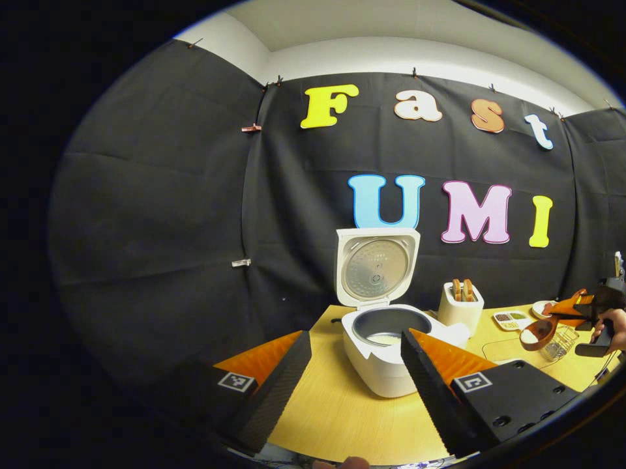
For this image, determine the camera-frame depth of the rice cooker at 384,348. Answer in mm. 318 millimeters
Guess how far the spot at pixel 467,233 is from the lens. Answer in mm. 717 millimeters
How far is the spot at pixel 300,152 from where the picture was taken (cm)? 93 centimeters
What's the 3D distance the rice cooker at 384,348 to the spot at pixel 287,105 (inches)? 49 inches
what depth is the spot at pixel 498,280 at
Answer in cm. 66 centimeters
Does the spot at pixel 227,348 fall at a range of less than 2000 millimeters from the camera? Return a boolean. true
